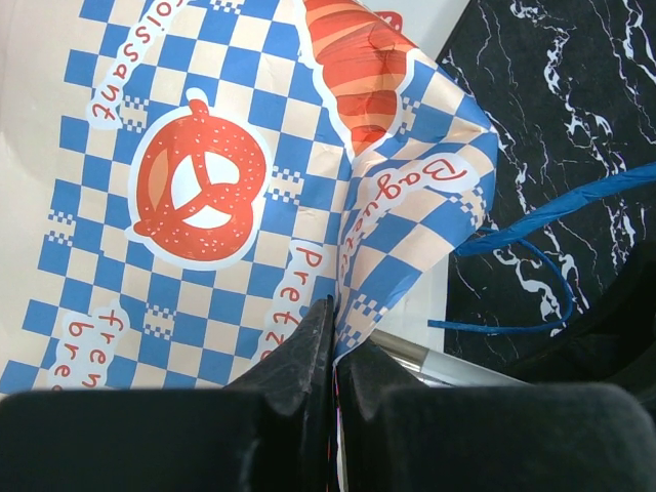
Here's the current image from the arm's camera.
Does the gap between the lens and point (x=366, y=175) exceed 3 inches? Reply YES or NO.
YES
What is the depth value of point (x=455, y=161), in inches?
about 4.8 inches
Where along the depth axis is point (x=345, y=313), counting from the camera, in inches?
about 4.3 inches
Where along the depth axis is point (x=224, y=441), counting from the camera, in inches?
about 1.3 inches
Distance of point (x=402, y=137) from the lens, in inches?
about 5.5 inches
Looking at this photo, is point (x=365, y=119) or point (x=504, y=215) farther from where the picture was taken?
point (x=504, y=215)
